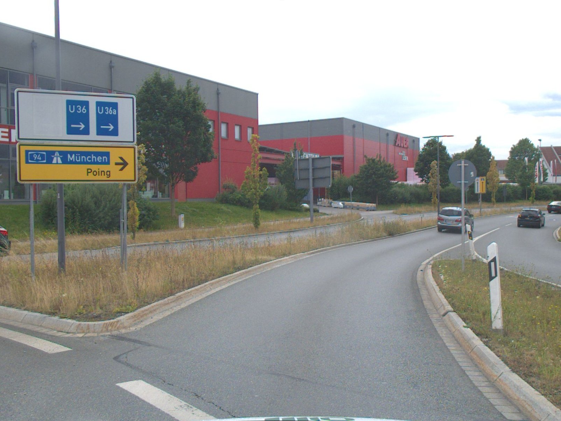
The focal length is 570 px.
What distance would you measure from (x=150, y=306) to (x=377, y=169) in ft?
211

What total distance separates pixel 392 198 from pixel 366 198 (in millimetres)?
4581

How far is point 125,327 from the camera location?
7.39 meters

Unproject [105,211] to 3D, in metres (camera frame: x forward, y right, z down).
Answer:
(31.13, -9.65, 0.04)

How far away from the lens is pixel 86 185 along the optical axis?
10.8 metres

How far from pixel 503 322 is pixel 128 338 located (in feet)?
15.2

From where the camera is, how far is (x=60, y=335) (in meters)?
7.00

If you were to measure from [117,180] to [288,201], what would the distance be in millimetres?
48296

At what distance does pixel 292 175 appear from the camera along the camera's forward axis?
55612 mm

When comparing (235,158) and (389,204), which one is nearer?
(235,158)

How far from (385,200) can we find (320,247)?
53.0 metres

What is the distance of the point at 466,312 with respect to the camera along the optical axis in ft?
27.1

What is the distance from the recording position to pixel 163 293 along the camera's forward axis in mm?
9667

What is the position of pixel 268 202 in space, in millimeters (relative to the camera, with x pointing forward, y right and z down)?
(52375, -1138, -690)

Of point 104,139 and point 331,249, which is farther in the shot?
point 331,249

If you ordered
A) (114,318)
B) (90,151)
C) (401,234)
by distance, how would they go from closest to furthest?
(114,318)
(90,151)
(401,234)

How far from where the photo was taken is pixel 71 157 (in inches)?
408

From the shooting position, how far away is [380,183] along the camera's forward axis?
7020 cm

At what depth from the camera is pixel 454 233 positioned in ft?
117

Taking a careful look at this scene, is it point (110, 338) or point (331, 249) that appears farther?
point (331, 249)

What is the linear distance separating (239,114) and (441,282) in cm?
4745

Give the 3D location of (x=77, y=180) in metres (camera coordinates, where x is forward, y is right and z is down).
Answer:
(10.42, -3.74, -0.53)

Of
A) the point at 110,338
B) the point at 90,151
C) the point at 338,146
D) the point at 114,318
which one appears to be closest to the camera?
the point at 110,338
